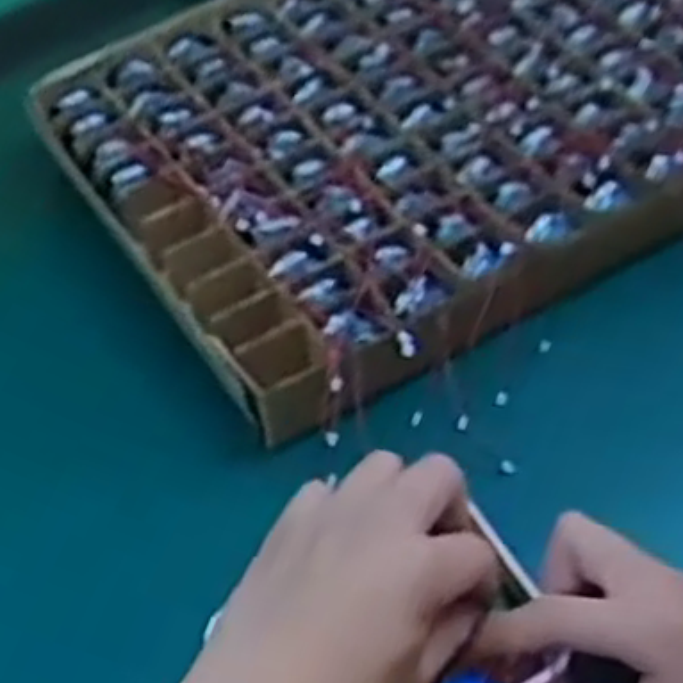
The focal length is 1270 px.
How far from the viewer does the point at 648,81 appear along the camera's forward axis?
0.757 meters

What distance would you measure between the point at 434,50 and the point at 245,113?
129 millimetres

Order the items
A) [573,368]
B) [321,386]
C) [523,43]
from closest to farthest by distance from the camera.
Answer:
[321,386] → [573,368] → [523,43]

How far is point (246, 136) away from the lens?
0.731 m

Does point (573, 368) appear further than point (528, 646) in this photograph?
Yes

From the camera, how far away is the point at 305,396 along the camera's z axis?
0.616m

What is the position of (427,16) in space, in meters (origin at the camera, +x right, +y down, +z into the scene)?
(0.054, -0.206, 0.806)

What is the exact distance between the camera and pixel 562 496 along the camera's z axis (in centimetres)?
67.9

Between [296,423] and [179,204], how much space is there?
14.7 centimetres

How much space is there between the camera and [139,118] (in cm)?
74.4

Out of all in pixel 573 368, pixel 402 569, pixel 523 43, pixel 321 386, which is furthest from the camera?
pixel 523 43

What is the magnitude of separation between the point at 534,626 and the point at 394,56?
1.304 feet

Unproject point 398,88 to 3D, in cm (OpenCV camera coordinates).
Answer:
(3.4, -15.2, 75.9)

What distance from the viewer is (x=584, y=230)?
0.675 metres

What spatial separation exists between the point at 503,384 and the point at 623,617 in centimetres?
19.1

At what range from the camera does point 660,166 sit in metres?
0.704

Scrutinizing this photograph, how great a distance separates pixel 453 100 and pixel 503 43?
0.068 meters

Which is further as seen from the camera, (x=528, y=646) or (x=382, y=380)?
(x=382, y=380)

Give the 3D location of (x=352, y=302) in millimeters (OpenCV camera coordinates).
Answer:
(5, -20, 642)

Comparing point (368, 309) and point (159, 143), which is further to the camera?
point (159, 143)

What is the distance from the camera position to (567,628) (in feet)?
1.627

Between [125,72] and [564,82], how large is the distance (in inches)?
10.55

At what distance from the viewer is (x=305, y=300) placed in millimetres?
643
